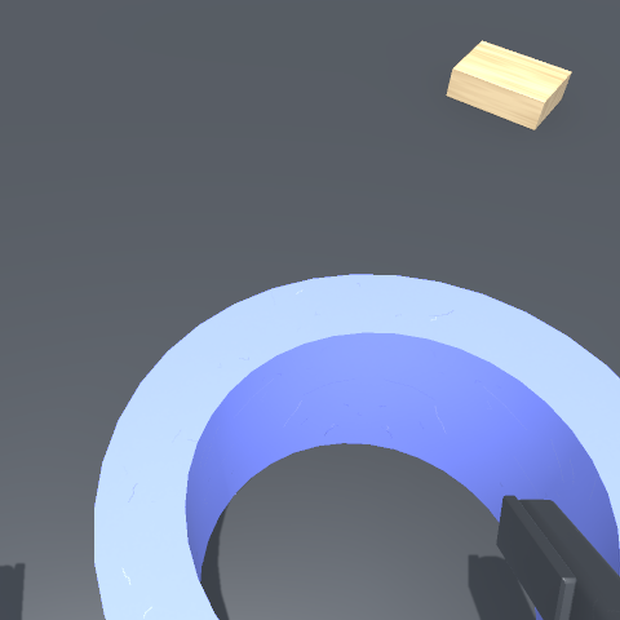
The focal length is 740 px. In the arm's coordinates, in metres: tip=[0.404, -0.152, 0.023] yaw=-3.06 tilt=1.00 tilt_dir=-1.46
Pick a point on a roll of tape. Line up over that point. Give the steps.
Roll of tape: pixel (406, 397)
Where the gripper would land, going straight down: (224, 604)
Offset right in the image: about 0.045 m
Offset up in the image: about 0.038 m
Image right, in the arm's axes = (cos(yaw), sin(yaw)) = (cos(-3.06), sin(-3.06)) = (-0.997, -0.082)
Image up, in the arm's axes = (-sin(yaw), cos(yaw)) = (0.082, -0.997)
Move = offset right * image right + offset up * image up = 0.045 * (-0.997, -0.082) + 0.038 * (0.082, -0.997) = (-0.042, -0.042) m
New position = tip + move = (0.404, -0.152) + (-0.042, -0.042) = (0.362, -0.194) m
Length of the move = sqrt((-0.042)^2 + (-0.042)^2) = 0.059 m
Lined up already (within 0.02 m)? 0.059 >= 0.02, so no
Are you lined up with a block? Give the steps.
Block: pixel (508, 84)
Where the gripper would land, going straight down: (224, 604)
Offset right in the image: about 0.109 m
Offset up in the image: about 0.177 m
Image right, in the arm's axes = (cos(yaw), sin(yaw)) = (cos(-3.06), sin(-3.06)) = (-0.997, -0.082)
Image up, in the arm's axes = (-sin(yaw), cos(yaw)) = (0.082, -0.997)
Move = offset right * image right + offset up * image up = 0.109 * (-0.997, -0.082) + 0.177 * (0.082, -0.997) = (-0.094, -0.185) m
New position = tip + move = (0.404, -0.152) + (-0.094, -0.185) = (0.310, -0.337) m
Length of the move = sqrt((-0.094)^2 + (-0.185)^2) = 0.208 m
Lined up (within 0.02 m)? 0.208 >= 0.02, so no
